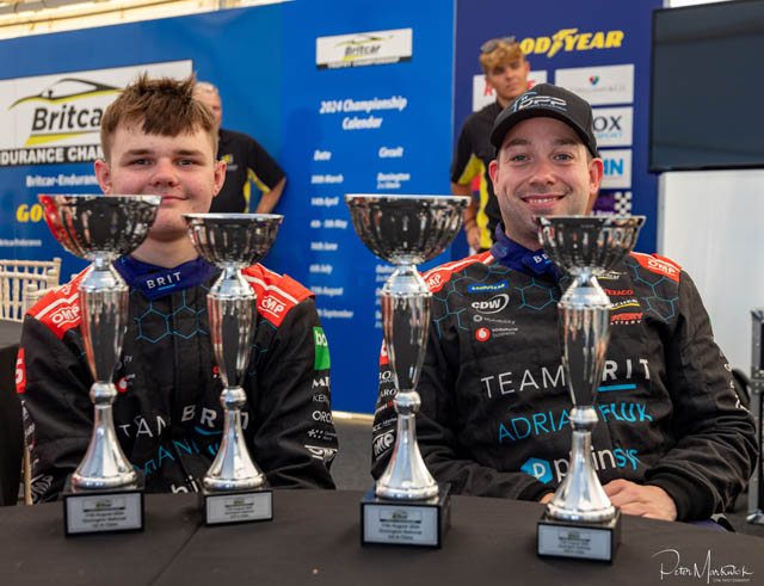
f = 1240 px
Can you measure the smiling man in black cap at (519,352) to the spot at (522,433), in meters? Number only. 0.131
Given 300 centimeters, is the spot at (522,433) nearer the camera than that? yes
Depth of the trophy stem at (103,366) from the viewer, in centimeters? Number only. 150.6
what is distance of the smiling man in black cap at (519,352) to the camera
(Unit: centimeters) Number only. 199.0
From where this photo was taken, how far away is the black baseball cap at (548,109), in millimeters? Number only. 2092
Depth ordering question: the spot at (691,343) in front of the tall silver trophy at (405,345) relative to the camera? no
